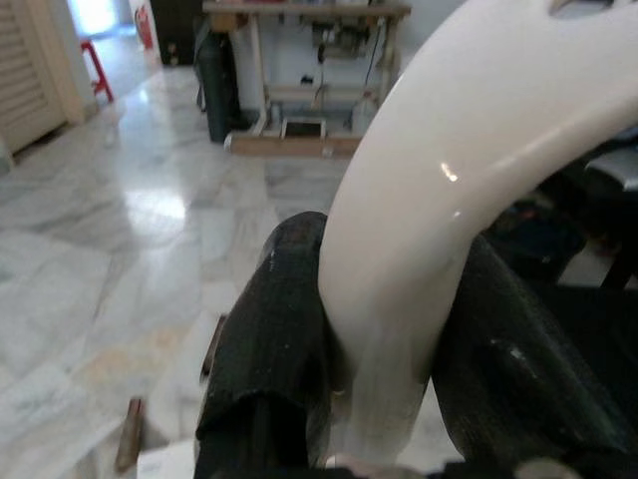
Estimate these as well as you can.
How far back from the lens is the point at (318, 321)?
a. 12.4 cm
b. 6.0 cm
b. 6.0 cm
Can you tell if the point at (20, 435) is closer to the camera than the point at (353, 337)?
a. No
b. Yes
a. No
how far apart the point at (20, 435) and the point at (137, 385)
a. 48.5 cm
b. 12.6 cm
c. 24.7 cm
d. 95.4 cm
c. 24.7 cm
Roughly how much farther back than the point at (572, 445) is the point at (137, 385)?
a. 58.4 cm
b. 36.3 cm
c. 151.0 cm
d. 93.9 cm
d. 93.9 cm
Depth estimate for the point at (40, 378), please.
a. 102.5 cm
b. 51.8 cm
a. 102.5 cm
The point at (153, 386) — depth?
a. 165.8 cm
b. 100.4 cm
b. 100.4 cm
